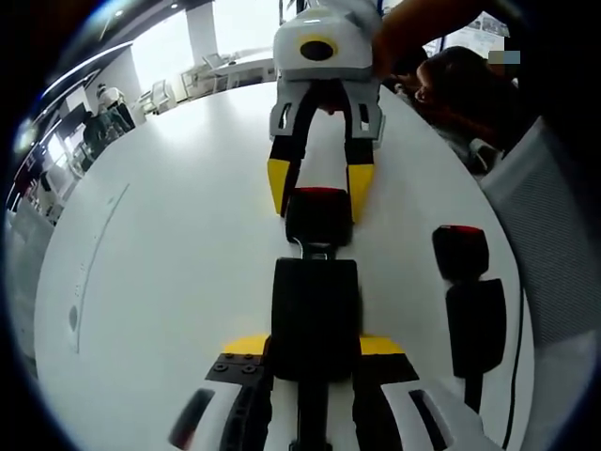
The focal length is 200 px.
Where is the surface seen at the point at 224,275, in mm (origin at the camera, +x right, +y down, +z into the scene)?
(-69, 29, 150)

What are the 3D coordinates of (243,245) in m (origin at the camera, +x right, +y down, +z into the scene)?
(-0.057, 0.005, 0.164)

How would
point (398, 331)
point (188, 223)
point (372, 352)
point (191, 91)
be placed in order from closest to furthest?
point (372, 352)
point (398, 331)
point (188, 223)
point (191, 91)

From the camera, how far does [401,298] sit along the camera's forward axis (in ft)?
0.449

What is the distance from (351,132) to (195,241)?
0.170 m

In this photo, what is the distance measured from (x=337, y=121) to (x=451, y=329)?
0.316 meters

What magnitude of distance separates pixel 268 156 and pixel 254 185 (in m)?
0.054

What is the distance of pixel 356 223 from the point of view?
0.568 feet

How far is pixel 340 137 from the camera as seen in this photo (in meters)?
0.250

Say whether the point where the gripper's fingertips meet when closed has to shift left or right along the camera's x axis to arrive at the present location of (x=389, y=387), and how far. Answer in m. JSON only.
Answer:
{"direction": "right", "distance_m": 0.026}

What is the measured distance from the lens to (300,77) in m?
0.134

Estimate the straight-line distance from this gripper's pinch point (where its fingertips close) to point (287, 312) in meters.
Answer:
0.028

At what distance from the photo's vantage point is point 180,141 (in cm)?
28.5

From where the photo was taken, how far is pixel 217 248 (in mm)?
164

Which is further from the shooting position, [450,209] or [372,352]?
[450,209]

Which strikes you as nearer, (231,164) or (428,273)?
(428,273)

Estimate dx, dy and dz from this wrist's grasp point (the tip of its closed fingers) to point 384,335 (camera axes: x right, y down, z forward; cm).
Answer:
(5.0, 1.0, 0.8)

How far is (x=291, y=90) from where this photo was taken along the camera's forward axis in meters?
0.146

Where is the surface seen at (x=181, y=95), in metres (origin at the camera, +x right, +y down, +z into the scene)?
(-2.745, -3.097, 2.727)

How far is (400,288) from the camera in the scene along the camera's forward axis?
0.141 m

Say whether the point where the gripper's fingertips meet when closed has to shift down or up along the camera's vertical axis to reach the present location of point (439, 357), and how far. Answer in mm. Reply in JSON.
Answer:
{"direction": "down", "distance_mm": 32}

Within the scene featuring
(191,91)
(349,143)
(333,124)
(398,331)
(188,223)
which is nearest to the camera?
(398,331)

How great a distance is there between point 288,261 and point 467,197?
0.777ft

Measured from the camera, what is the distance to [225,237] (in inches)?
6.66

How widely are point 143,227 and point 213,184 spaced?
10.8cm

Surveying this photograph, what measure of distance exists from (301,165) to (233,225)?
103 mm
